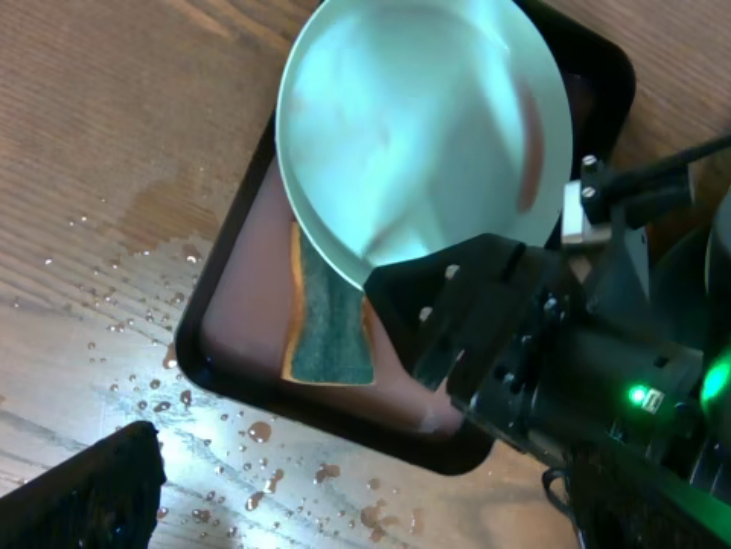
<question>Could you estimate how far the small reddish-brown tray at <247, 305> is from the fingertips of the gripper? Reply in plain English.</question>
<answer>Straight-line range from the fingertips to the small reddish-brown tray at <247, 305>: 209 millimeters.</answer>
<question>Advance the TCP 400 millimeters along its approach direction: would it remain short of the sponge at <328, 330>?</question>
<answer>no</answer>
<question>Does the direction the gripper faces take it within 40 millimeters of the sponge at <328, 330>?</question>
<answer>no</answer>
